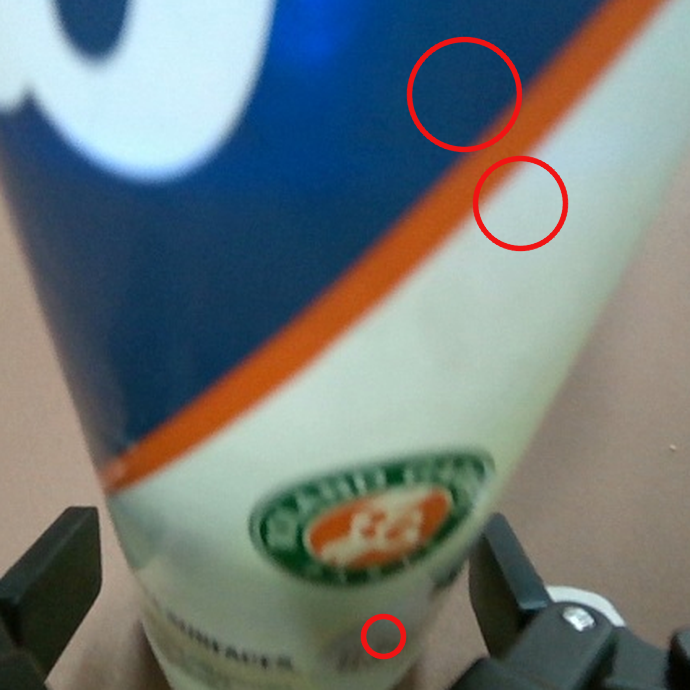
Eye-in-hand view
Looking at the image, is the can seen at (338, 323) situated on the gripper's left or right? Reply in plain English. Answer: The can seen at (338, 323)? right.
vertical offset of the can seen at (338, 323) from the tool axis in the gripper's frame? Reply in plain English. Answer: 6.8cm up in the wrist view.
